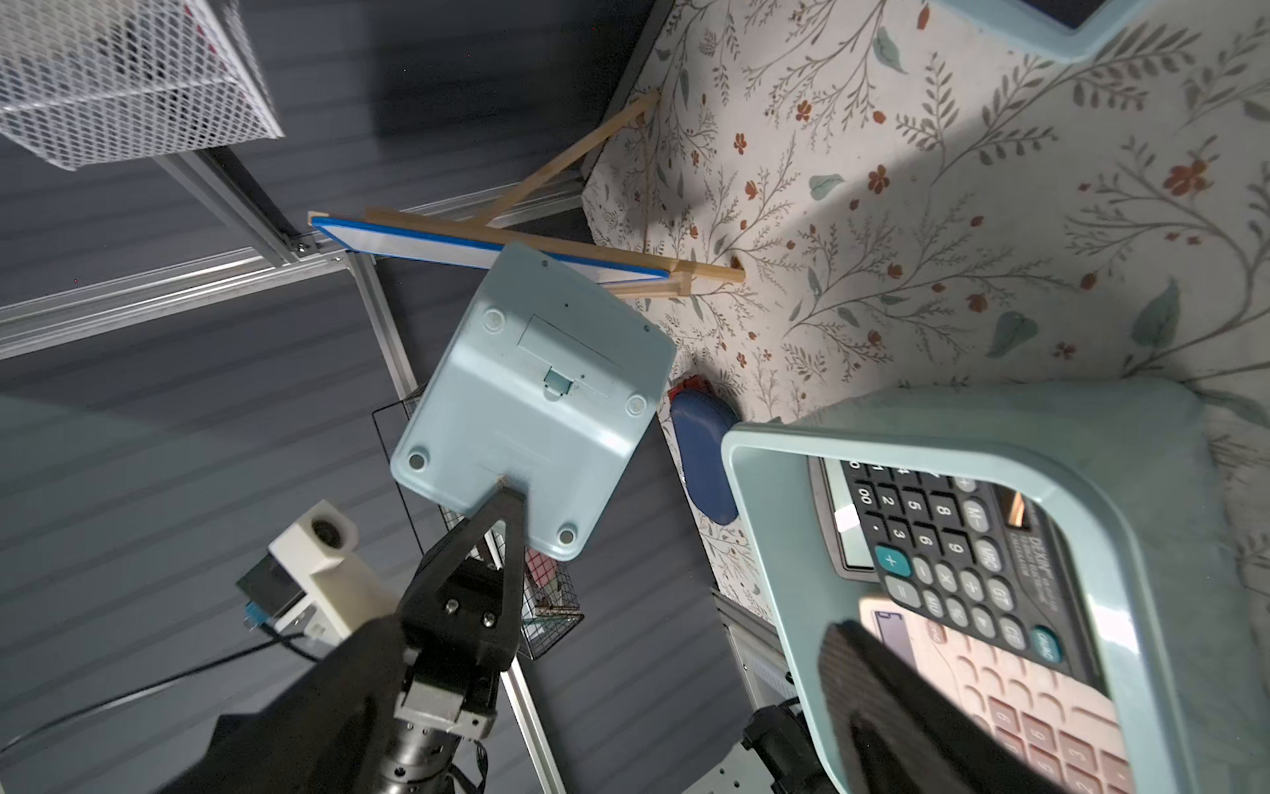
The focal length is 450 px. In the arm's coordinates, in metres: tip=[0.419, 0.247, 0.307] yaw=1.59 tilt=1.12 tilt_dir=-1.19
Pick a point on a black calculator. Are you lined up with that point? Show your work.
Black calculator: pixel (968, 550)
Where the gripper would land if it went straight down: (1237, 275)
Offset right in the image ≈ 0.013 m, after correcting for the viewing angle (in raw pixels, the point is left of the landing spot)
Offset up in the image ≈ -0.131 m
Image right, in the arm's axes = (cos(yaw), sin(yaw)) = (cos(1.59), sin(1.59)) = (-0.019, 1.000)
Image up, in the arm's axes = (-sin(yaw), cos(yaw)) = (-1.000, -0.019)
Move = offset right · image right + offset up · image up = 0.013 · (-0.019, 1.000) + (-0.131) · (-1.000, -0.019) = (0.131, 0.015) m
New position = tip + move = (0.419, 0.247) + (0.131, 0.015) = (0.550, 0.262) m
Length of the move = √(0.131² + 0.015²) = 0.132 m
Lined up (within 0.02 m)? 0.132 ≥ 0.02, so no
